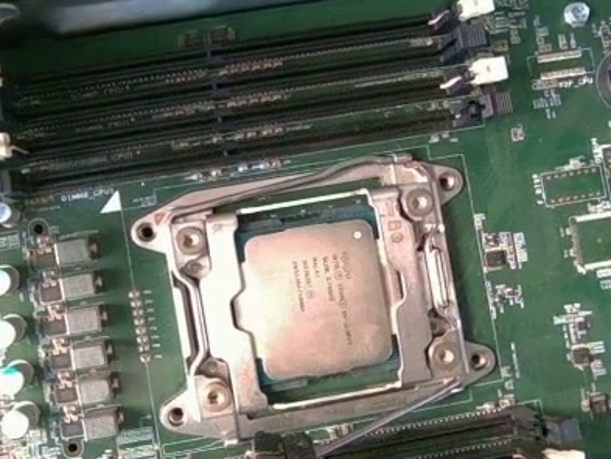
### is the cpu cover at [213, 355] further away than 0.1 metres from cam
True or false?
True.

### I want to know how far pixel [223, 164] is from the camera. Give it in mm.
Approx. 185 millimetres.

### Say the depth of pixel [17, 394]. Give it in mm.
Approx. 175 millimetres.

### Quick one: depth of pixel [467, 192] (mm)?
Approx. 197 millimetres.

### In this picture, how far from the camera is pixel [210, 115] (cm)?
Approx. 18.4 centimetres.

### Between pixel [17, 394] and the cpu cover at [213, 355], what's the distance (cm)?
Approx. 5.9 centimetres.

